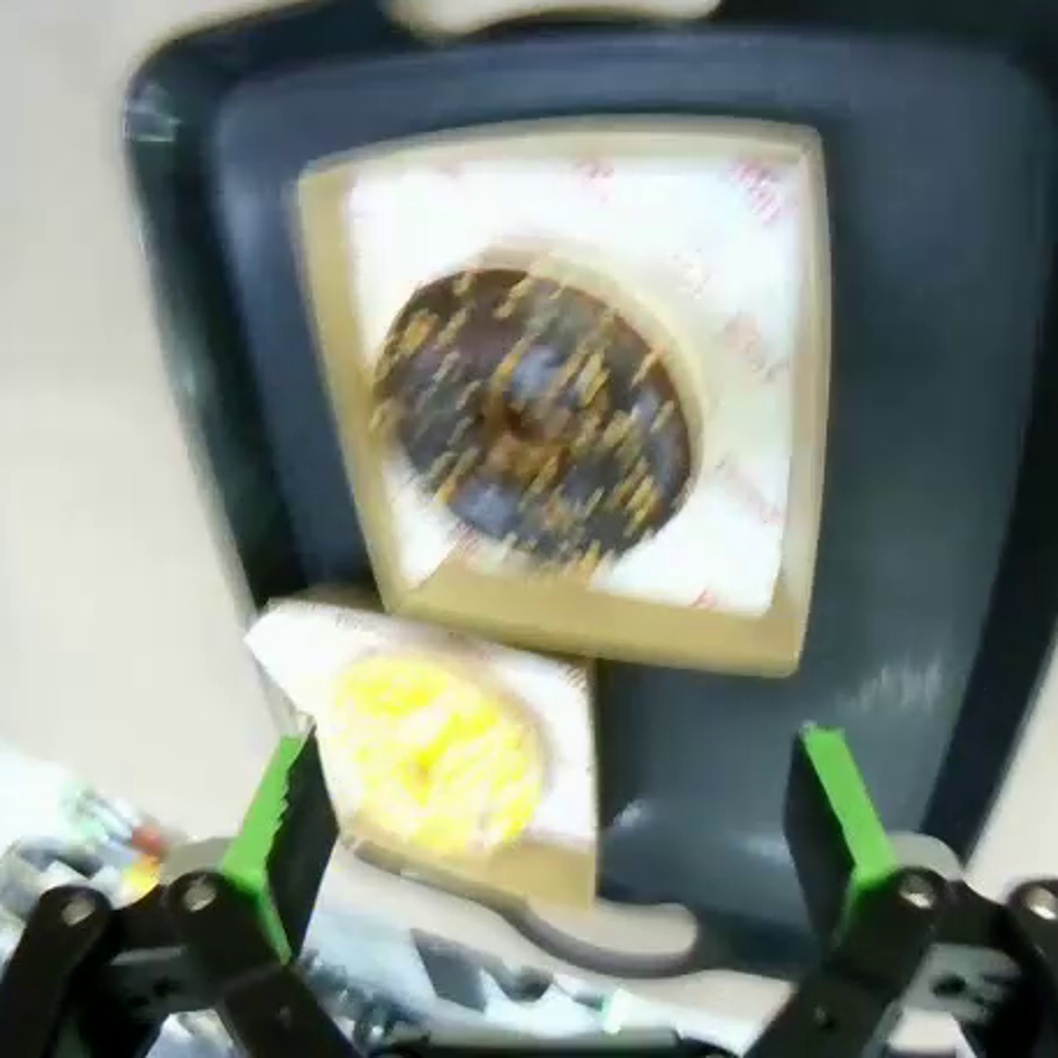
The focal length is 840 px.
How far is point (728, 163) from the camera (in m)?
0.192
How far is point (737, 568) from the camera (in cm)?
24.2
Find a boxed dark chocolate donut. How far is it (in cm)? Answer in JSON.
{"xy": [568, 311], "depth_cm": 19.9}
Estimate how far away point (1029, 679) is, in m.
0.216
